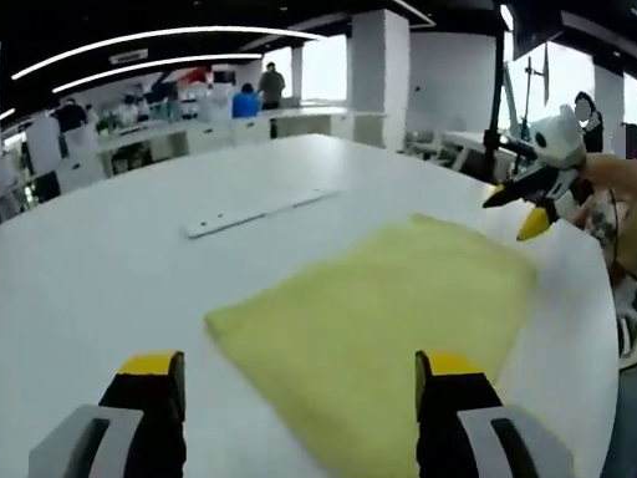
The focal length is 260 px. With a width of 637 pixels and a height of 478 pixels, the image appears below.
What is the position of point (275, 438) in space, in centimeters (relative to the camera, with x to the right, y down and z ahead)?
(-2.5, 12.9, 13.4)

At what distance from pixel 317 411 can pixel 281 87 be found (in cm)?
489.8

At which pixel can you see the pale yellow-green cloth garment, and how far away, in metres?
[388, 325], 0.221 metres

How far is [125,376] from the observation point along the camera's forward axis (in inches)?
2.72

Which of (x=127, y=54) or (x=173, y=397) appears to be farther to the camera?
(x=127, y=54)

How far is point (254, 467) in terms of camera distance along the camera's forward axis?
0.374 ft

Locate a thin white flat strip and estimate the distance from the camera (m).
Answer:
(256, 212), 0.420 m

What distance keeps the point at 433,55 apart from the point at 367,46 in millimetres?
1400

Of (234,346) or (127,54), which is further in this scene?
(127,54)

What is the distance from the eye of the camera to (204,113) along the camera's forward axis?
2.061 m

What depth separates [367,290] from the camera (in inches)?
10.32

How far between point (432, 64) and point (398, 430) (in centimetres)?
548.9

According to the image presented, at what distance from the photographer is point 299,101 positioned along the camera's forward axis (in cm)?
436.1

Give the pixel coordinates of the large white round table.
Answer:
(76, 285)

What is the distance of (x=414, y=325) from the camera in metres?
0.220

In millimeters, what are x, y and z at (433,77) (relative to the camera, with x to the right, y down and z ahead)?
(2209, -3003, 3955)

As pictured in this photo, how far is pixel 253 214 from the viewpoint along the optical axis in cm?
41.1

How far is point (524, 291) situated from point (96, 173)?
7.639ft

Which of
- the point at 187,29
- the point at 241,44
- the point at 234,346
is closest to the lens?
the point at 234,346

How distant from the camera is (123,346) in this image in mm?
178
